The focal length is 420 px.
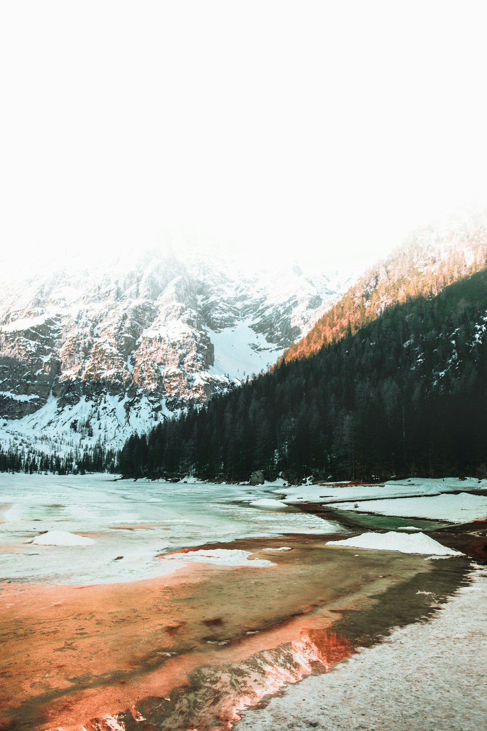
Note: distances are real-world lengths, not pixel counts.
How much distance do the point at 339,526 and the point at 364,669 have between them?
2354 cm

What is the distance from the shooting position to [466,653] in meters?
7.14

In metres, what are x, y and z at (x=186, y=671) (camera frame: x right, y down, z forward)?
(-0.88, 4.68, 6.50)

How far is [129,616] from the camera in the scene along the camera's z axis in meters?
9.41

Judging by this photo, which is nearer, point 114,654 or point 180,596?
point 114,654

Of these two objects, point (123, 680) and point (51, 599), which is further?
point (51, 599)

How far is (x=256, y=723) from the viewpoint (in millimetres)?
4965

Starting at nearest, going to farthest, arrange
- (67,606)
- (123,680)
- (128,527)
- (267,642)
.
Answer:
(123,680) < (267,642) < (67,606) < (128,527)

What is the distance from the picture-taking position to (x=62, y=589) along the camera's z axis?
11.7 meters

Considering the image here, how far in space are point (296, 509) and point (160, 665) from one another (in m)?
37.8

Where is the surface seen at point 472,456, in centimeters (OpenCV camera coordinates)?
(4027, 1608, 7481)

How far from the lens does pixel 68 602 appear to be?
34.4ft

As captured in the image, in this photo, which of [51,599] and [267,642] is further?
[51,599]

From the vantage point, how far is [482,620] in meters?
9.03

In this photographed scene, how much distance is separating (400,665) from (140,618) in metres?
5.50

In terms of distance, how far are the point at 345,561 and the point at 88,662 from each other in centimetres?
1123

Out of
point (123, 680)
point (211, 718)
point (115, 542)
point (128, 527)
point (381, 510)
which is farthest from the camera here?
point (381, 510)

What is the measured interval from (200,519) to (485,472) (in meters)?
58.0

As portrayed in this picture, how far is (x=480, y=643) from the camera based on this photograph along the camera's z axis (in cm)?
768

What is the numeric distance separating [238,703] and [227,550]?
13219mm

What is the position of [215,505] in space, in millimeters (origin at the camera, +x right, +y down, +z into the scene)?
(-3095, 15749, 47781)

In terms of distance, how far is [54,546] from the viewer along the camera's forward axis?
767 inches

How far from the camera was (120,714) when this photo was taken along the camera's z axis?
520cm
